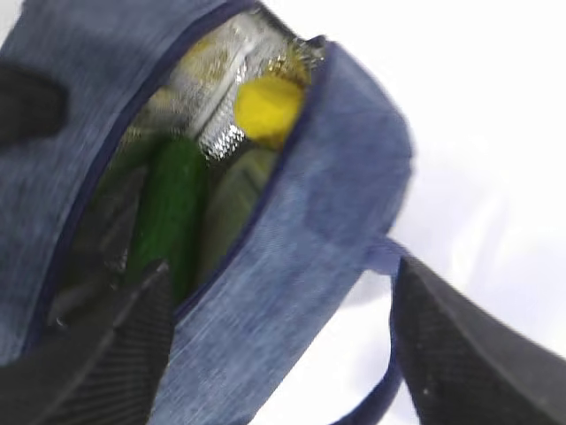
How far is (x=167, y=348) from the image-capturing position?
0.115 meters

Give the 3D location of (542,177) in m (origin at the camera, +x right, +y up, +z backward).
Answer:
(0.175, 0.013, -0.298)

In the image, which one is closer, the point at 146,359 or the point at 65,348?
the point at 65,348

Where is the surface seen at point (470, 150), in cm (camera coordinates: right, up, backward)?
(13.5, 3.3, -31.8)

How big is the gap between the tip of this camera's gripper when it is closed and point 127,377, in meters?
0.046

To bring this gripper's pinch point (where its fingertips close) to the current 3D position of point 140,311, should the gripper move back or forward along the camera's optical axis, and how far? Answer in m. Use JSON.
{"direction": "back", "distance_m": 0.026}

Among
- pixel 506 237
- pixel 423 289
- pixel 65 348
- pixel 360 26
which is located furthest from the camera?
pixel 360 26

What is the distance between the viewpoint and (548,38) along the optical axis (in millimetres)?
314

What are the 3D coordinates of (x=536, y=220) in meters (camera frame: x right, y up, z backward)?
(0.169, -0.016, -0.293)

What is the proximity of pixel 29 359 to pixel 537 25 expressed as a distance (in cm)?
36.7

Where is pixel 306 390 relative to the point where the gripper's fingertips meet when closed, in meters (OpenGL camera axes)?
(0.017, -0.120, -0.205)

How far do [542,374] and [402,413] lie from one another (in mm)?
263

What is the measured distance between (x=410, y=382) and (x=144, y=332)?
65 millimetres

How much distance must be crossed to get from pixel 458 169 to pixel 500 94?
2.46 inches

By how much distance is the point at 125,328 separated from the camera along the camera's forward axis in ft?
0.286

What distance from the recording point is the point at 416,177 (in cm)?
32.7

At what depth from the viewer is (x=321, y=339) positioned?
32.9 centimetres

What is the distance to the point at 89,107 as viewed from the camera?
0.583 feet

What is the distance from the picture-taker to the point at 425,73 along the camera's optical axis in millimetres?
341

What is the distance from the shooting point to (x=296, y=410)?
1.071ft

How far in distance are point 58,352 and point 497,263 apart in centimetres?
28.7

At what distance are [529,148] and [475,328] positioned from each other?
0.266 metres

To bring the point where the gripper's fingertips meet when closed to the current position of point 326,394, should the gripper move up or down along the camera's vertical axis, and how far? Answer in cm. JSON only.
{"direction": "down", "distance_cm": 12.0}

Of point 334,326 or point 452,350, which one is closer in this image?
point 452,350

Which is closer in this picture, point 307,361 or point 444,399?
point 444,399

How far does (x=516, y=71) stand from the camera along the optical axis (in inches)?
12.50

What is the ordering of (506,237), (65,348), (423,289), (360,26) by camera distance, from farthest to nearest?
(360,26) → (506,237) → (423,289) → (65,348)
